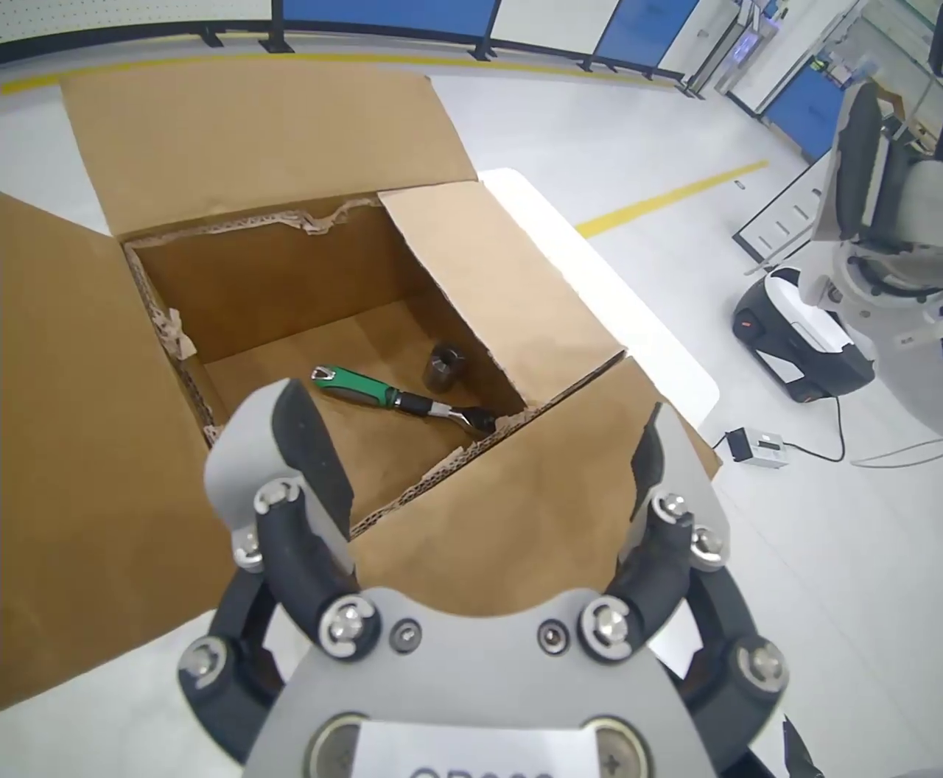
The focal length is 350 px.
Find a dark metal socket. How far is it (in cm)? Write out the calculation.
Pixel: (446, 366)
Edges: (433, 392), (453, 348)
Apparent span = sqrt((453 - 433)^2 + (392 - 348)^2) = 48 px
True span ≈ 5.5 cm
Distance from the camera = focal length * true span / apparent span = 350 * 5.5 / 48 = 40.1 cm
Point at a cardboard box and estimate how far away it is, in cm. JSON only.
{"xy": [296, 295], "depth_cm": 33.3}
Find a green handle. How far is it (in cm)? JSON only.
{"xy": [355, 387], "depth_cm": 35.0}
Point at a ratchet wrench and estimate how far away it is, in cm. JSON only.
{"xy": [399, 398], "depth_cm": 36.8}
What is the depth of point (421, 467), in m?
0.358
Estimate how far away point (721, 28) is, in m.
3.732
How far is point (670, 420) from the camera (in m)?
0.106
